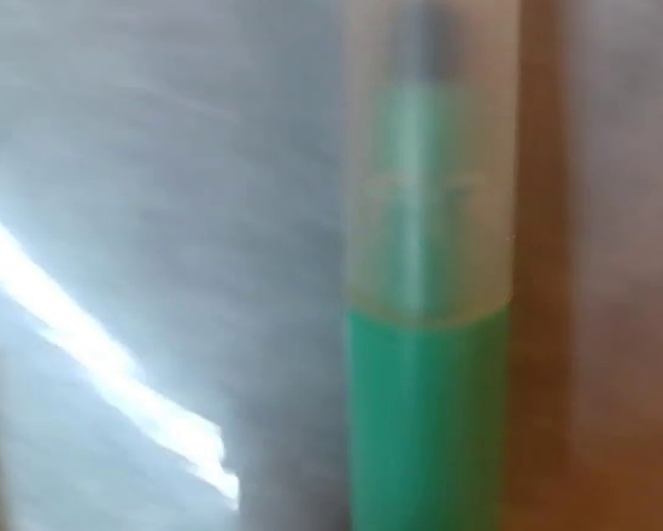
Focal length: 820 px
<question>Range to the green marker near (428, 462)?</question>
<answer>Approx. 7.4 centimeters.</answer>
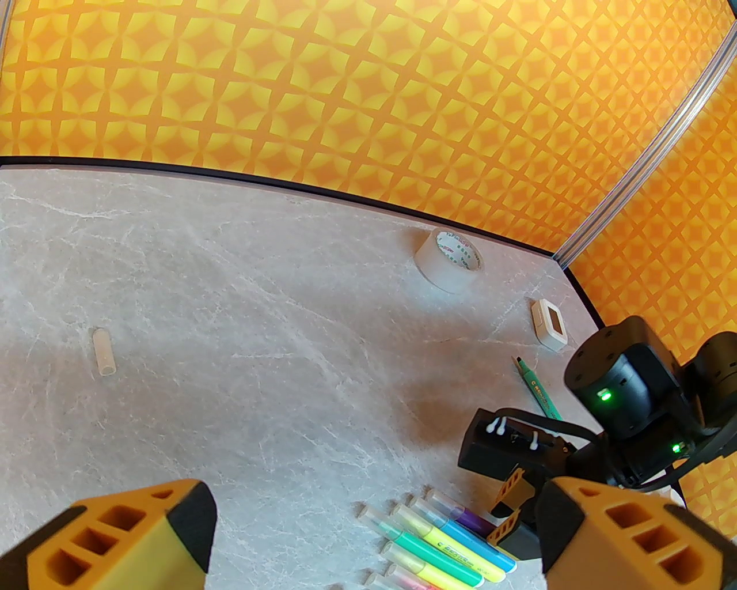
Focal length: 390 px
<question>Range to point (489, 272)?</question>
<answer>Approx. 62.4 centimeters.</answer>
